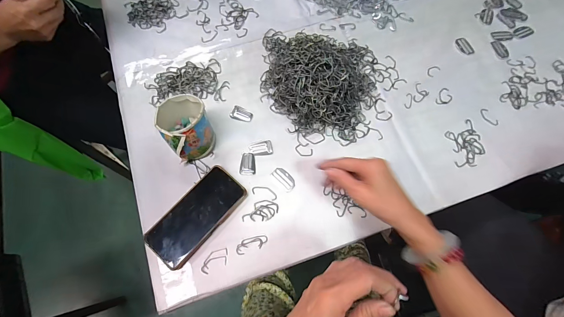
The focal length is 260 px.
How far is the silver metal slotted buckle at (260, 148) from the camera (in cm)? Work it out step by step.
Endpoints: (248, 150), (272, 146)
Real span ≈ 4.4 cm
Span in the image = sqrt((272 - 248)^2 + (150 - 146)^2) = 24 px
Distance from the camera = focal length * real span / span in the image = 260 * 4.4 / 24 = 47.7 cm
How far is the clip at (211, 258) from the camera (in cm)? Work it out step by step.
Endpoints: (200, 267), (228, 254)
Real span ≈ 4.9 cm
Span in the image = sqrt((228 - 200)^2 + (267 - 254)^2) = 31 px
Distance from the camera = focal length * real span / span in the image = 260 * 4.9 / 31 = 41.1 cm
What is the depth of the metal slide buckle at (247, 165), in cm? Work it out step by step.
Endpoints: (247, 152), (247, 175)
Real span ≈ 4.1 cm
Span in the image = 175 - 152 = 23 px
Distance from the camera = focal length * real span / span in the image = 260 * 4.1 / 23 = 46.3 cm
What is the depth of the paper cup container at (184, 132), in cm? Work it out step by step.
Endpoints: (172, 96), (195, 159)
Real span ≈ 11.8 cm
Span in the image = sqrt((195 - 172)^2 + (159 - 96)^2) = 67 px
Distance from the camera = focal length * real span / span in the image = 260 * 11.8 / 67 = 45.8 cm
